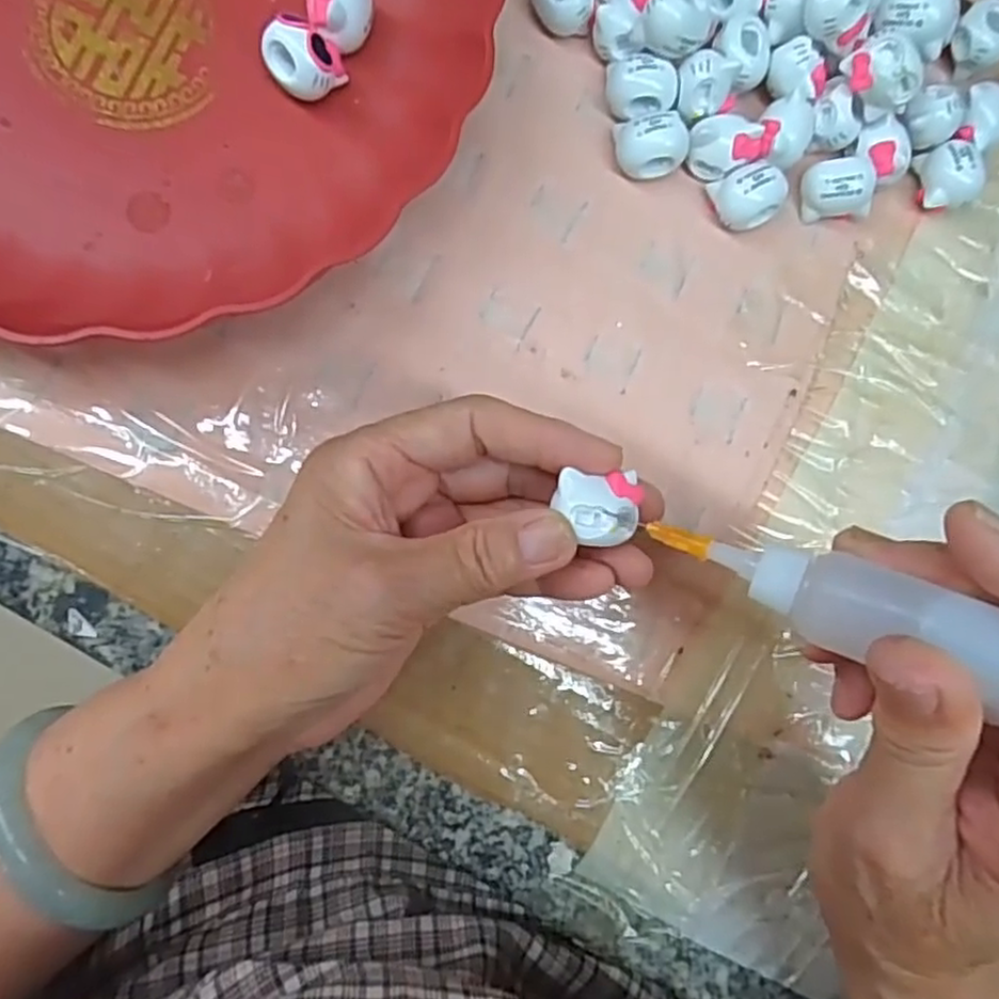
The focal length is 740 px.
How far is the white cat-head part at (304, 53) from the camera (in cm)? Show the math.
Opposite edges: (271, 20), (339, 88)
True span ≈ 3.4 cm
Apparent span = √((339 − 271)² + (88 − 20)²) = 96 px
Distance from the camera = focal length × true span ÷ apparent span = 740 × 3.4 ÷ 96 = 26.2 cm
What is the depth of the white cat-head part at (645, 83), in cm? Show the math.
Opposite edges: (604, 87), (678, 87)
True span ≈ 2.8 cm
Apparent span = 678 − 604 = 74 px
Distance from the camera = focal length × true span ÷ apparent span = 740 × 2.8 ÷ 74 = 28.0 cm
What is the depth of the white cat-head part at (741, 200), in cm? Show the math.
Opposite edges: (714, 214), (786, 179)
True span ≈ 3.0 cm
Apparent span = √((786 − 714)² + (214 − 179)²) = 80 px
Distance from the camera = focal length × true span ÷ apparent span = 740 × 3.0 ÷ 80 = 27.8 cm
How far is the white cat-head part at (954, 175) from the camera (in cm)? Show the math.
Opposite edges: (913, 169), (986, 169)
True span ≈ 2.9 cm
Apparent span = 986 − 913 = 73 px
Distance from the camera = focal length × true span ÷ apparent span = 740 × 2.9 ÷ 73 = 29.4 cm
